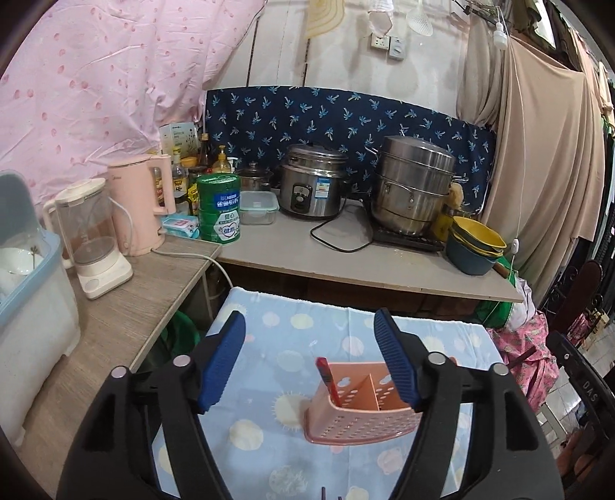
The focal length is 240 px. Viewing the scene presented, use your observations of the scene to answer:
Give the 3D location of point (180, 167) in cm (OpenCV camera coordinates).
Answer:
(-48.6, -31.3, 76.4)

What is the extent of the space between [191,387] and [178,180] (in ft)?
2.933

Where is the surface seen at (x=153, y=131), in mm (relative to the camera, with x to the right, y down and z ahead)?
(-616, -468, 705)

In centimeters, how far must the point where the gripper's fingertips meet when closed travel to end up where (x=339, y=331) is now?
36.6

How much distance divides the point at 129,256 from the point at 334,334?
54.6cm

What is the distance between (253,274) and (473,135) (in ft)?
3.790

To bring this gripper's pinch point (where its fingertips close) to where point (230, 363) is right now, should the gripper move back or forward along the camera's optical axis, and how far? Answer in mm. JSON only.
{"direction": "back", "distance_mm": 42}

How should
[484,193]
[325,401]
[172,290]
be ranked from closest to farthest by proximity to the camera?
[325,401] < [172,290] < [484,193]

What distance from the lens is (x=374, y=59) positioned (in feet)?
2.776

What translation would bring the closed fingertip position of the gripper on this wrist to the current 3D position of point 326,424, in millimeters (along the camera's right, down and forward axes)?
(22, 168, 90)

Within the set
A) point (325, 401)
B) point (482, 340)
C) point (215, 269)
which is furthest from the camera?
point (215, 269)

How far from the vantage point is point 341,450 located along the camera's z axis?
0.250 meters

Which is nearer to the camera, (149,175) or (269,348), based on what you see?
(269,348)

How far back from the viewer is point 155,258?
1.674 ft

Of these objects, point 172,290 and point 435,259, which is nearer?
point 172,290

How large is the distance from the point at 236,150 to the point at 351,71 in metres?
0.704

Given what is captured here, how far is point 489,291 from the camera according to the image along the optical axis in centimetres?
62.5

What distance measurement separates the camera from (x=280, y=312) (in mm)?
488

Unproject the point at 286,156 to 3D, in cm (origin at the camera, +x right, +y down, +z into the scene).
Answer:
(-8.0, -34.1, 82.2)

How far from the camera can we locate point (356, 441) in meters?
0.257

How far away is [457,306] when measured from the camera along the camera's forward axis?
775 millimetres

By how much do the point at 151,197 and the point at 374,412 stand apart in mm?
620

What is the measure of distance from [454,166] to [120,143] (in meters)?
1.118

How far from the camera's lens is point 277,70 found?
0.918m

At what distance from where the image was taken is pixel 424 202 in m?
0.707

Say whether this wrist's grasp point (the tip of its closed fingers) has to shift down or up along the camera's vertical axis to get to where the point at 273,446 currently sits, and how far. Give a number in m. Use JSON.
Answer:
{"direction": "down", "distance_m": 0.243}

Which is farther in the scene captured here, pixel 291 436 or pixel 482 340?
pixel 482 340
